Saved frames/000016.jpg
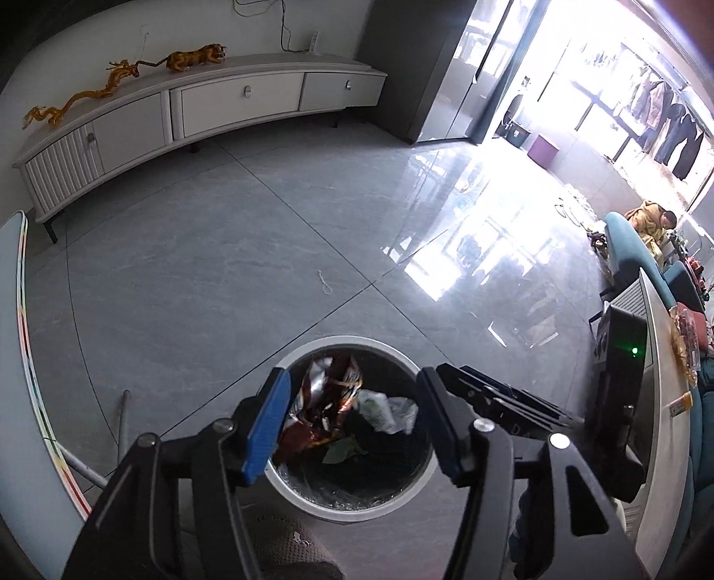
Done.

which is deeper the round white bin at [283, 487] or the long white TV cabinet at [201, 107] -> The long white TV cabinet is further away.
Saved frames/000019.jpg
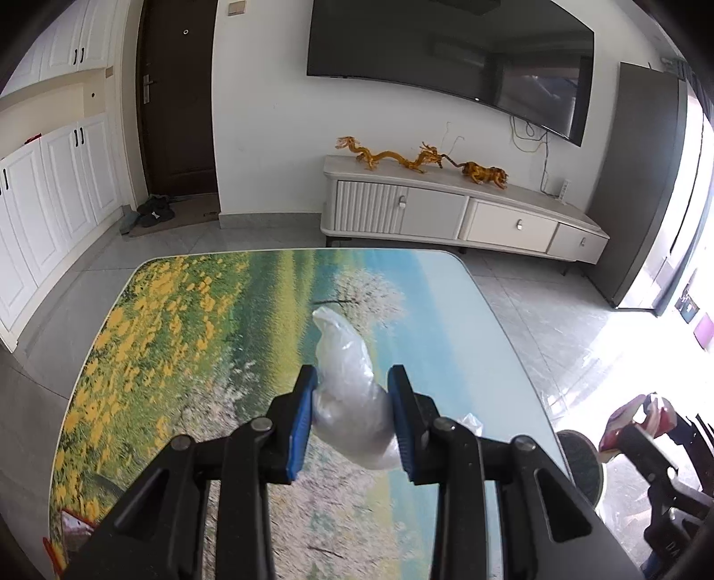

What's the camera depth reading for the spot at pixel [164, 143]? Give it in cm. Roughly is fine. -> Estimated at 147 centimeters.
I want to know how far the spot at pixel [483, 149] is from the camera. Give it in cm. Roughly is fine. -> Approximately 116 centimeters.
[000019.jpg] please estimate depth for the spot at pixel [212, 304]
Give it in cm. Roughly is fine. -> About 33 centimeters.
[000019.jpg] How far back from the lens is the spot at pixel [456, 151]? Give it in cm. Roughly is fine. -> 116 centimeters or so.
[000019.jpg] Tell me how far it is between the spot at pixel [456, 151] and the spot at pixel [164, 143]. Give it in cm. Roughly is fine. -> About 205 centimeters, straight-line.
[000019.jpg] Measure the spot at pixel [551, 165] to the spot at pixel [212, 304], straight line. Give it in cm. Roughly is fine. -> 183 centimeters or so.
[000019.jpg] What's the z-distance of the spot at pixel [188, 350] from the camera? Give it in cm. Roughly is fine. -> 27 centimeters, roughly.
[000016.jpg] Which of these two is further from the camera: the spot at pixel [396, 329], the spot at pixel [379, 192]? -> I'd go with the spot at pixel [379, 192].
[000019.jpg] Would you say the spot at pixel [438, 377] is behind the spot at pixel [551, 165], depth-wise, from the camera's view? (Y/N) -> N
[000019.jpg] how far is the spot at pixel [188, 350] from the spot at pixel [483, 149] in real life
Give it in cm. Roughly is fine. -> Straight line: 150 centimeters.
